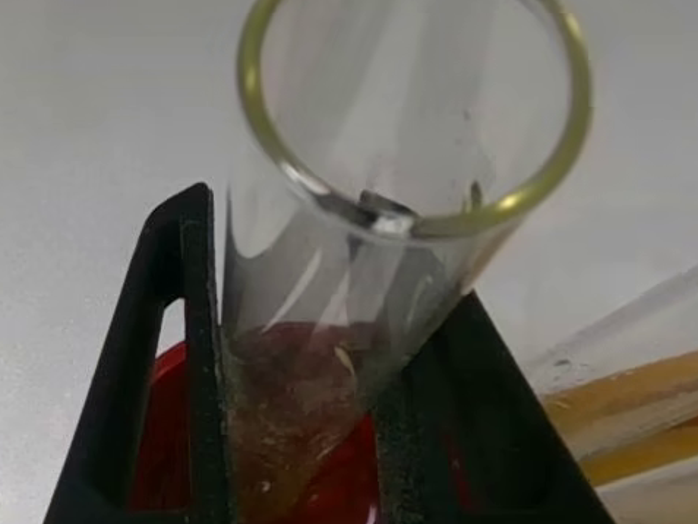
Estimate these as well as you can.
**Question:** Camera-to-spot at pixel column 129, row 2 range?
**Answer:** 0.299 m

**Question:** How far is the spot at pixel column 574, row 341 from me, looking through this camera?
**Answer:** 0.275 m

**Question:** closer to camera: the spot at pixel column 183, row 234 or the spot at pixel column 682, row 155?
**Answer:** The spot at pixel column 183, row 234

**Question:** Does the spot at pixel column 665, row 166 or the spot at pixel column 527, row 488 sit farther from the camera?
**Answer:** The spot at pixel column 665, row 166

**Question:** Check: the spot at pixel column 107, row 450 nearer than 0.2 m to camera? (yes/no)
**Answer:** Yes

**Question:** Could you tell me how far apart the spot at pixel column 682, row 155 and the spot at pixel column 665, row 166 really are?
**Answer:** 0.007 m

